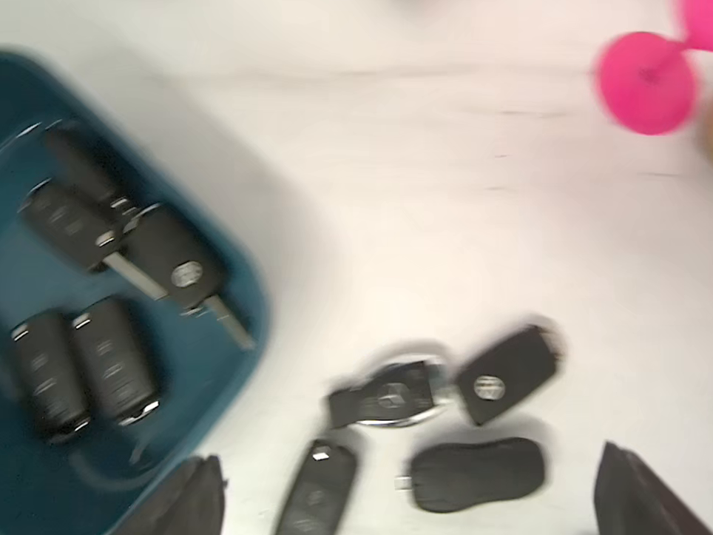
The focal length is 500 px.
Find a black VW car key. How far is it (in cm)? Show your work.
Pixel: (120, 377)
Edge pixels: (91, 305), (137, 420)
Size in the image = √((137 − 91)² + (420 − 305)²) = 124 px
True size ≈ 6.7 cm
Distance from the camera = focal length × true size / size in the image = 500 × 6.7 / 124 = 27.0 cm
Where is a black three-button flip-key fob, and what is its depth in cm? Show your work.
Pixel: (509, 371)
Edge pixels: (462, 403), (559, 339)
Size in the image = √((559 − 462)² + (403 − 339)²) = 116 px
True size ≈ 6.9 cm
Distance from the camera = focal length × true size / size in the image = 500 × 6.9 / 116 = 29.7 cm
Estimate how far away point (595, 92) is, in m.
0.363
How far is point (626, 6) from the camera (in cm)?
38.3
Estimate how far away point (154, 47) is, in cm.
35.7
